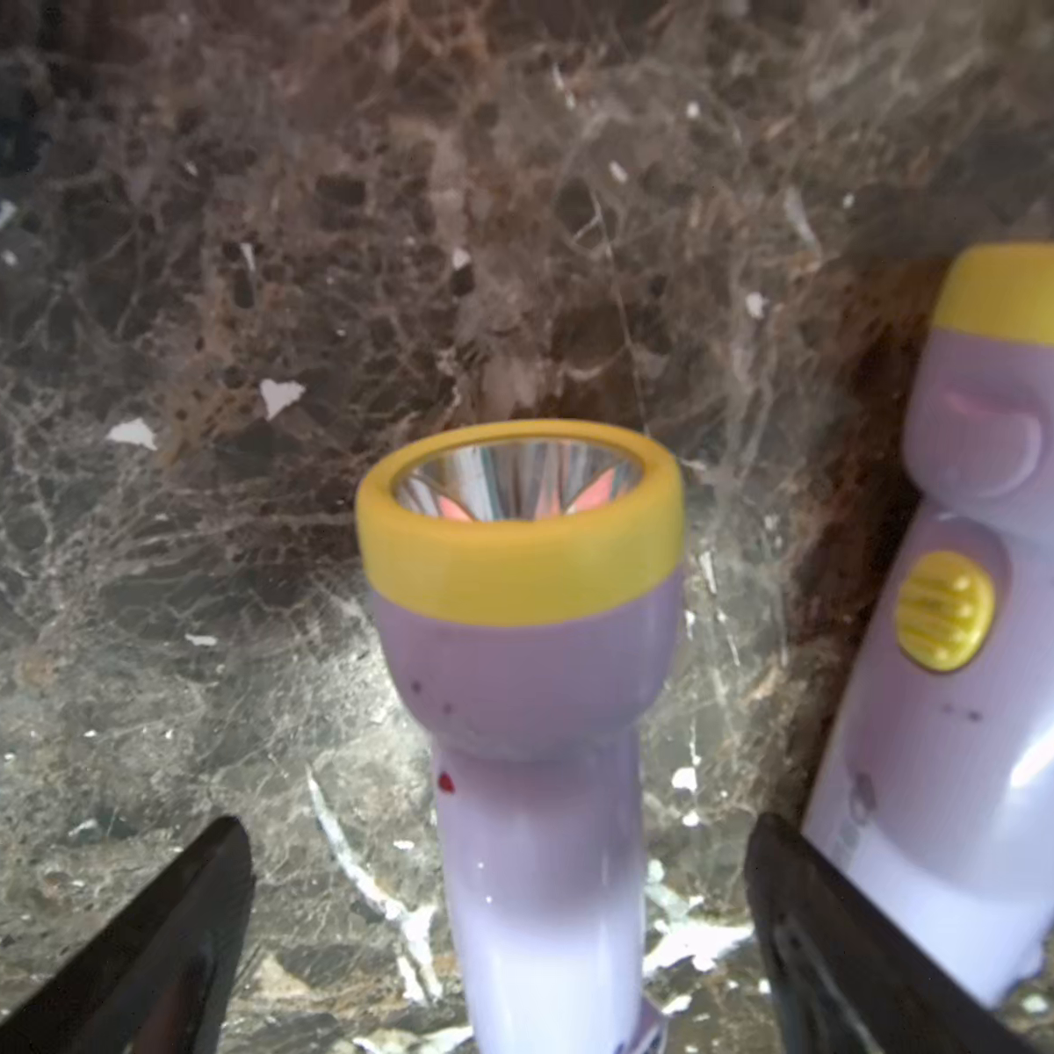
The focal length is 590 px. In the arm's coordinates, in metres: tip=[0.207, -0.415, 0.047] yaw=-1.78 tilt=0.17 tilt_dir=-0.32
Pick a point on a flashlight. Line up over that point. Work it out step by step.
Flashlight: pixel (568, 620)
Where the gripper would land: (492, 846)
Gap right in the picture: about 0.008 m
Gap up in the picture: about 0.044 m
Picture right, in the arm's axes = (cos(yaw), sin(yaw)) = (cos(-1.78), sin(-1.78)) = (-0.208, -0.978)
Picture up, in the arm's axes = (-sin(yaw), cos(yaw)) = (0.978, -0.208)
Move = gap right * picture right + gap up * picture up = 0.008 * (-0.208, -0.978) + 0.044 * (0.978, -0.208) = (0.041, -0.017) m
Target = tip + move = (0.207, -0.415) + (0.041, -0.017) = (0.248, -0.432) m
Distance to move = sqrt(0.041^2 + (-0.017)^2) = 0.044 m
Lined up before moving (within 0.02 m)? 0.044 >= 0.02, so no
